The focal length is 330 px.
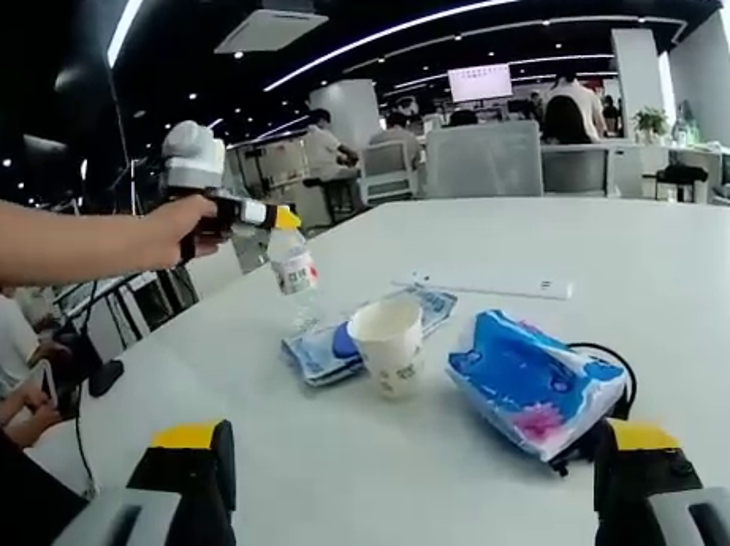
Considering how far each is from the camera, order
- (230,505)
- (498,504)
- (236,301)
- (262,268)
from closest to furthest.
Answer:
(230,505)
(498,504)
(236,301)
(262,268)

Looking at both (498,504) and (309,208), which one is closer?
(498,504)

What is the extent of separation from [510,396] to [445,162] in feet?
3.87

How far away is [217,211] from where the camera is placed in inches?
13.17

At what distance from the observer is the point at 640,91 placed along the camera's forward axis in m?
3.12

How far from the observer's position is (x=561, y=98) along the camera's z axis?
1384 millimetres

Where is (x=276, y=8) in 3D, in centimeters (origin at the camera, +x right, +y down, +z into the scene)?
(-96.6, -257.6, 242.6)

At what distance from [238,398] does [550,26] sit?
5.93 m

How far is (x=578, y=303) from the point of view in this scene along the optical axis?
1.291 ft

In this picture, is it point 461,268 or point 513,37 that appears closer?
point 461,268

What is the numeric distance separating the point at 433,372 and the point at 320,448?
0.15 m

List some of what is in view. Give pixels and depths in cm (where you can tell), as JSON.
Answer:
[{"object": "bottle", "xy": [295, 274], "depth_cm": 44.3}, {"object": "black cable", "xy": [632, 385]}, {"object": "long white strip", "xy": [490, 285], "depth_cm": 50.6}, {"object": "flat blue packet", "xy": [328, 348], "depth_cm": 42.9}, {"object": "blue tissue pack", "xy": [537, 385], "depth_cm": 22.6}, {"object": "paper cup", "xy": [388, 347], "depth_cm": 29.8}]

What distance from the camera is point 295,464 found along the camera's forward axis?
10.92 inches

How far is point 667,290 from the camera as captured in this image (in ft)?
1.12

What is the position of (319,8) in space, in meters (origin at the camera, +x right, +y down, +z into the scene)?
(-0.652, -3.096, 2.989)

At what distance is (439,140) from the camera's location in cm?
126.2

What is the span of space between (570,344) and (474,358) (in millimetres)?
129

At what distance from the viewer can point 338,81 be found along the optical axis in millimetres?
5477
